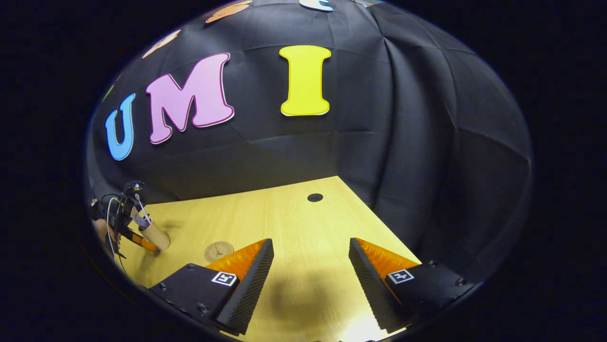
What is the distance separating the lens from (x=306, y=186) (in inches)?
23.94

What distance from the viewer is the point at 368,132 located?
0.548m

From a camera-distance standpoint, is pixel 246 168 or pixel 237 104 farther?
pixel 246 168

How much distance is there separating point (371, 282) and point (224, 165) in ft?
1.894

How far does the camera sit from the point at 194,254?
27.8cm

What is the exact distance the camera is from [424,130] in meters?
0.394

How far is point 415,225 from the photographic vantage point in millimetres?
500

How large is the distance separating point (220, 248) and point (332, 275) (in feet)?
0.937

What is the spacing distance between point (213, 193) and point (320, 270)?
1.795ft

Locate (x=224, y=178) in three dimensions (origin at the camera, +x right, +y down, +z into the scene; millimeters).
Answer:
(-318, 14, 547)

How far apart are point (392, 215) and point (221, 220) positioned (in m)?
0.675

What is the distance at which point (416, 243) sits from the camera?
1.644 ft

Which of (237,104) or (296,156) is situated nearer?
(237,104)

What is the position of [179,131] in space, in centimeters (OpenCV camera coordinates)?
(-44.6, -17.8, 38.4)

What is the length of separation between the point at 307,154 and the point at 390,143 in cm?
34.0

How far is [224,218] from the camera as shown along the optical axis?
44.2cm

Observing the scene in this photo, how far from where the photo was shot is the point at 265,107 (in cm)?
44.3

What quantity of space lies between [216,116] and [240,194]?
1.165ft

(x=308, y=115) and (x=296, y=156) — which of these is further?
(x=296, y=156)

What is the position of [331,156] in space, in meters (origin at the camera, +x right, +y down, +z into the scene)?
(0.107, -0.089, 0.601)

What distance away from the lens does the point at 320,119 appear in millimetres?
506
